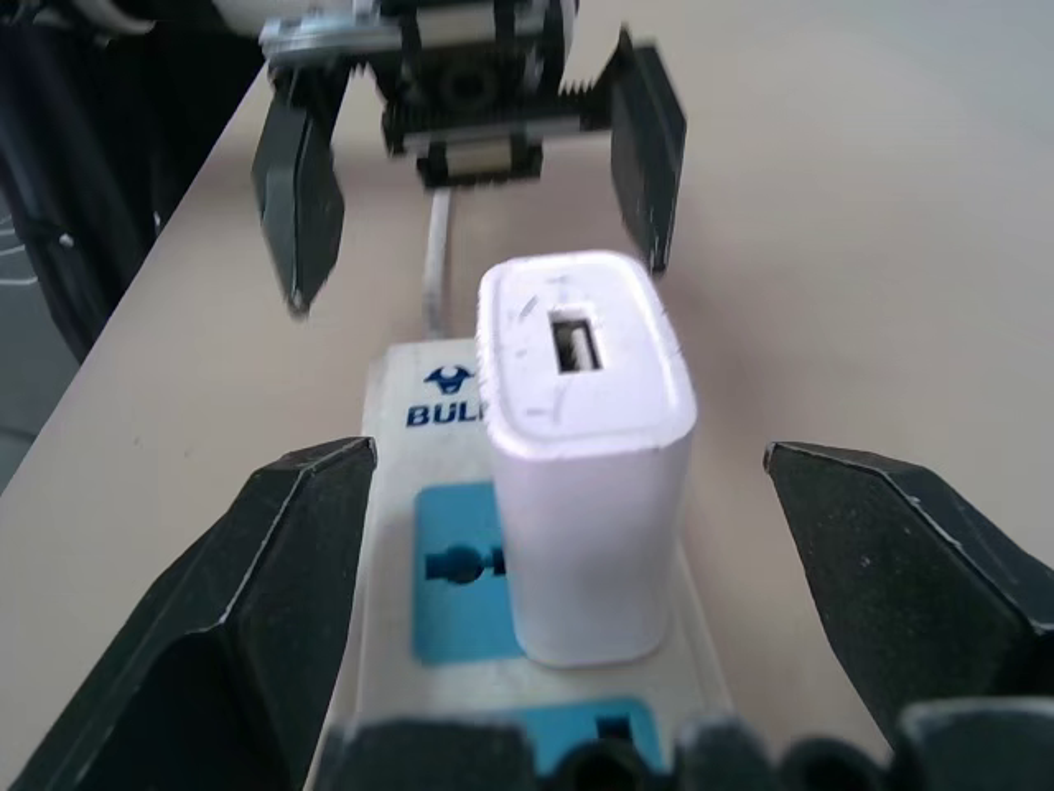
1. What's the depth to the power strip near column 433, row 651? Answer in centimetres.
10.4 cm
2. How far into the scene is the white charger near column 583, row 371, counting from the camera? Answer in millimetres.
84 mm
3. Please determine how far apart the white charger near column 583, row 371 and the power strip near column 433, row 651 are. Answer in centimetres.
5.4 cm
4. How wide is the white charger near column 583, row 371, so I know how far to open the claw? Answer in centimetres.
2.4 cm
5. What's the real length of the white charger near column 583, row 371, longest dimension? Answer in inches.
2.5 in
